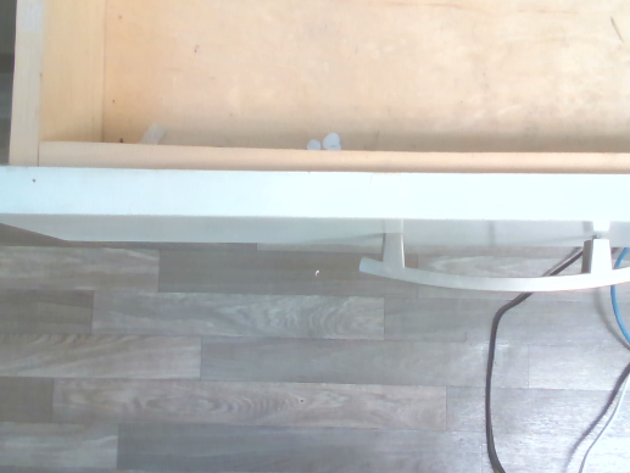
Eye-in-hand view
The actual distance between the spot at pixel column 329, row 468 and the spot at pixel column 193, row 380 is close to 9.6 in.
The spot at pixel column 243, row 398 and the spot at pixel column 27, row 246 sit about 15.9 in from each other.
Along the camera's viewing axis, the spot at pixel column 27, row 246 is 44.9 in out.
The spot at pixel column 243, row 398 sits 44.0 in from the camera.
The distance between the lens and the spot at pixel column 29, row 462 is 44.0 in.
